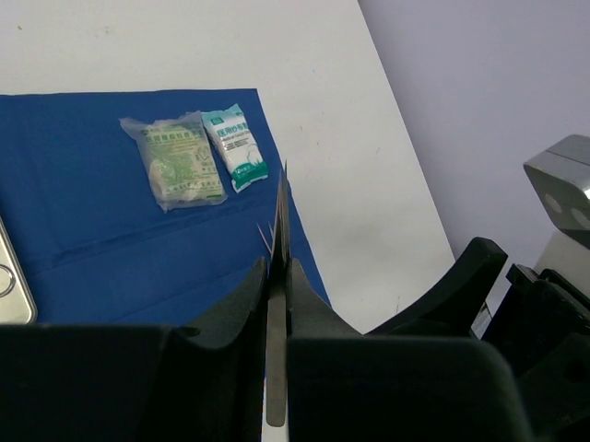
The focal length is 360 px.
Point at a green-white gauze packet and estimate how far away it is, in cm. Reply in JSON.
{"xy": [228, 129], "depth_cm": 44.4}
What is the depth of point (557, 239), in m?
0.170
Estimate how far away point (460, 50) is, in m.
0.664
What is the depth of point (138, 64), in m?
0.415
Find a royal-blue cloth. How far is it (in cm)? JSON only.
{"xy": [105, 258], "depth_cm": 35.1}
